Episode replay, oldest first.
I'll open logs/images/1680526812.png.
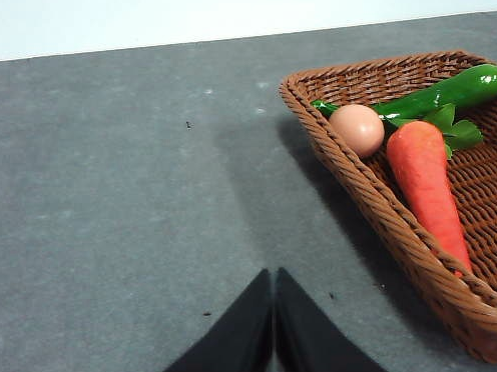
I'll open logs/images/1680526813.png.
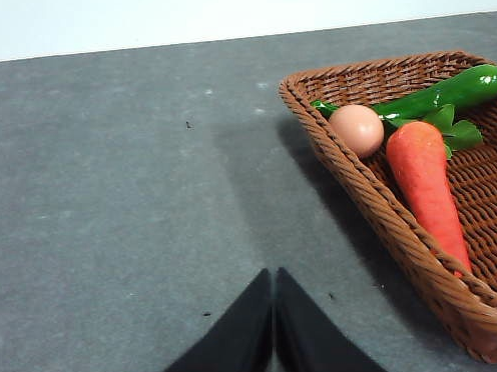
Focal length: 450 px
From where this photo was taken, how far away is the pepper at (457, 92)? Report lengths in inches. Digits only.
14.5
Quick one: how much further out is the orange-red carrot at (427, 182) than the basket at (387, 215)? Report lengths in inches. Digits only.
2.3
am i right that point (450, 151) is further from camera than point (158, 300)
yes
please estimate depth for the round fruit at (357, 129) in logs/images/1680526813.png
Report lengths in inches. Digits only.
13.7
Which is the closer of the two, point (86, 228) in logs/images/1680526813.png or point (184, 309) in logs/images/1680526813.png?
point (184, 309) in logs/images/1680526813.png
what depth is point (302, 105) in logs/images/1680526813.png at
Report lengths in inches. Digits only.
13.6
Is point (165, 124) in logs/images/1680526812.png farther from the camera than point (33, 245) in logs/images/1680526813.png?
yes
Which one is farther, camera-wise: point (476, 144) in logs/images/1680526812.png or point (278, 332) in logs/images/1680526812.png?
point (476, 144) in logs/images/1680526812.png
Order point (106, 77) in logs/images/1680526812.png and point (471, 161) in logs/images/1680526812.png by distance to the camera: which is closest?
point (471, 161) in logs/images/1680526812.png
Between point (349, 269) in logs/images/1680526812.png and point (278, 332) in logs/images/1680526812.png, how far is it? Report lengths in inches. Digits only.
7.3
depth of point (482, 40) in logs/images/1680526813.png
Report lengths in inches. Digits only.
25.0
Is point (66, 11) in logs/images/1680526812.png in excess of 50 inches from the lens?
no
